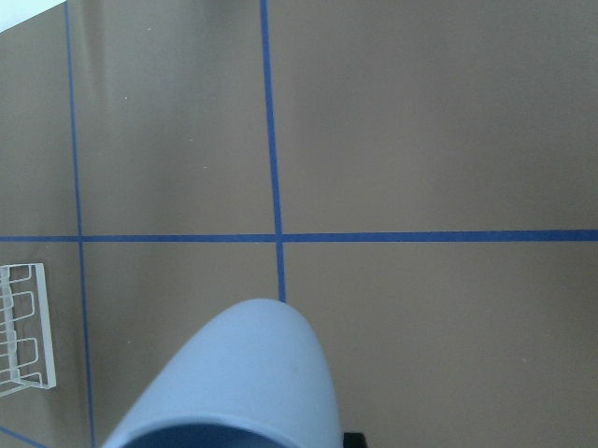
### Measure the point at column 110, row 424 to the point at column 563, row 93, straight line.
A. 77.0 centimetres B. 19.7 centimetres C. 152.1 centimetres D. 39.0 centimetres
A.

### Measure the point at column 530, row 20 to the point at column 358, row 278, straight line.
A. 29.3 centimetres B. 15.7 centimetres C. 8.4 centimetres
A.

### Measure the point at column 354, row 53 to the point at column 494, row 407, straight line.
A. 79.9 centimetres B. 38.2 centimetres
B.

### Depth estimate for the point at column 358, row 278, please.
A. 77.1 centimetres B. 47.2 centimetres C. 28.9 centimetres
B.

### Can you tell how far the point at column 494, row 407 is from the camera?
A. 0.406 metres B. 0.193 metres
A.

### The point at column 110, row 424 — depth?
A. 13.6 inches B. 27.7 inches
B.

